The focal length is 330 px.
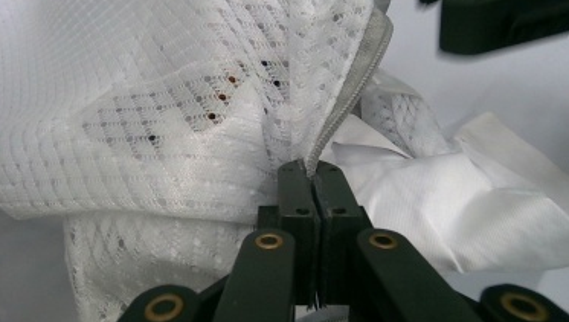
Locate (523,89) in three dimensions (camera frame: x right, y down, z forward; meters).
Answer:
(0.179, -0.053, 0.253)

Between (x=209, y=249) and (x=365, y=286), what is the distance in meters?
0.061

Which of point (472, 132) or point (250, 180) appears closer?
point (250, 180)

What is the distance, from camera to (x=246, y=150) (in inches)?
4.58

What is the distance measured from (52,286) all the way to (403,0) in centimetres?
34.1

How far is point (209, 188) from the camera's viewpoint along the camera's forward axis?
0.351ft

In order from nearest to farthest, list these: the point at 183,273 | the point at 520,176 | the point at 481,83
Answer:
the point at 183,273
the point at 520,176
the point at 481,83

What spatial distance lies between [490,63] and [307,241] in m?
0.266

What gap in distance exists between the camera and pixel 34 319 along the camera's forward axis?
0.428 feet

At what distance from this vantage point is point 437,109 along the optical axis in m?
0.231

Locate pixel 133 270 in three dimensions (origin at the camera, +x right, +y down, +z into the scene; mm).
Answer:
(-51, 37, 108)

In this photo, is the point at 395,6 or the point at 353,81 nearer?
the point at 353,81

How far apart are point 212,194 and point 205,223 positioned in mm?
11

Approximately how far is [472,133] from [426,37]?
10.5cm

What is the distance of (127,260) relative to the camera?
10.7 cm

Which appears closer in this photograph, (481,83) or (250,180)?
(250,180)

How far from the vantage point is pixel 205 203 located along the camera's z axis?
4.14 inches

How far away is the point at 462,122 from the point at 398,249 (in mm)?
191

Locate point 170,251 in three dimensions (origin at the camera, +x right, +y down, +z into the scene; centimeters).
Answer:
(-3.8, 3.0, 10.7)

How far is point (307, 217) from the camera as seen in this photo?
3.05 inches

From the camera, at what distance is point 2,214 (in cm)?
15.4

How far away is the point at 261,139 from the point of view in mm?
119

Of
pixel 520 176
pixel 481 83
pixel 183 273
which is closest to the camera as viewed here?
pixel 183 273
